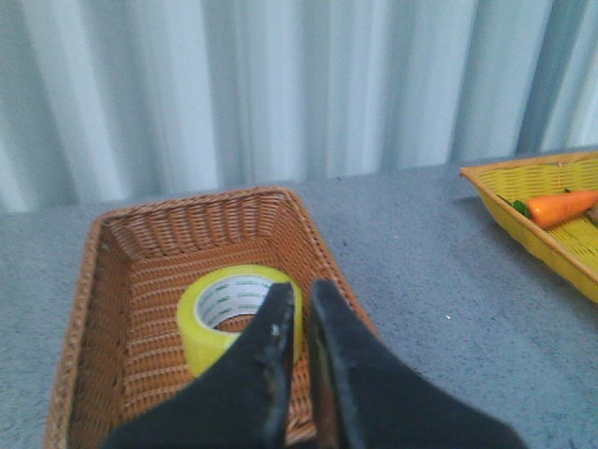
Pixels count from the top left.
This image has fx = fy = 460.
[request] Is point <269, 284> or is point <581, 140> the farther one from the camera? Tell me briefly.
[reply] Point <581, 140>, it's more distant.
[request] If I'm looking through this camera, how far away is point <44, 395>? Tell me briefly.
[reply] Close to 390 mm.
[request] Say which is more distant from the camera: point <168, 295> or point <132, 176>. Tell me briefly.
[reply] I think point <132, 176>.
